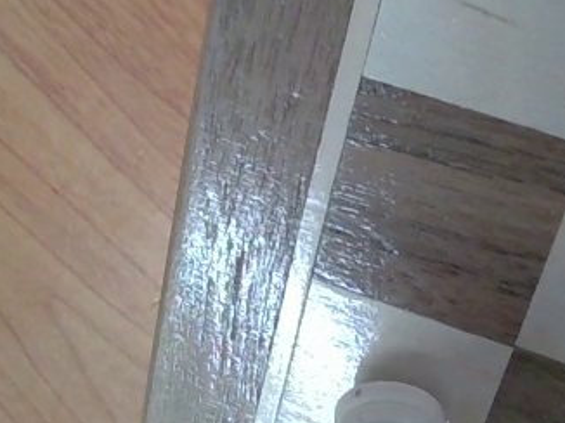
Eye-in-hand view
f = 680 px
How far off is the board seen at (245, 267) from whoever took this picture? Approx. 10.3 cm.
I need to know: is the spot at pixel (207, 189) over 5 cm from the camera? Yes.
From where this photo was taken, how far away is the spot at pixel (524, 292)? Approx. 8.9 cm.
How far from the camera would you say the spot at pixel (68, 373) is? Approx. 15.3 cm.
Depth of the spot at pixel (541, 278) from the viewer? Approx. 8.7 cm.
